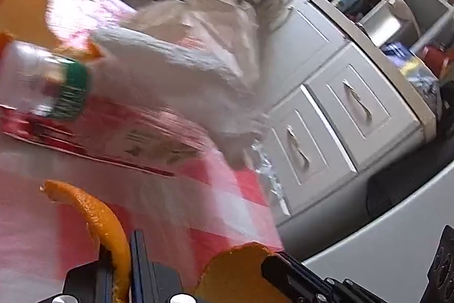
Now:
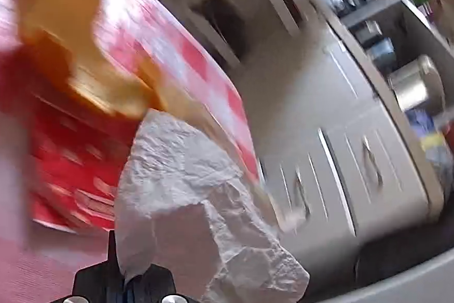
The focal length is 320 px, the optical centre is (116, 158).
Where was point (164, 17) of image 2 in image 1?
[118, 7]
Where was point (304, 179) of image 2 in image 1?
[296, 132]
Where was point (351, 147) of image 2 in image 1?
[334, 92]
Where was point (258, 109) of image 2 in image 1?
hidden
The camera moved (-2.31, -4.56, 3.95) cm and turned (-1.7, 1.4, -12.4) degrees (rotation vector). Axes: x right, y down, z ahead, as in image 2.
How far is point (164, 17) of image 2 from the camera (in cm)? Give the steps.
Same point in image 1: (118, 7)
Lens distortion: too large to triangulate
Estimated depth ≈ 37.4 cm
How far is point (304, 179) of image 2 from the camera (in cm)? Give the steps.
Same point in image 1: (296, 132)
Lens distortion: too large to triangulate
Estimated depth ≈ 78.9 cm
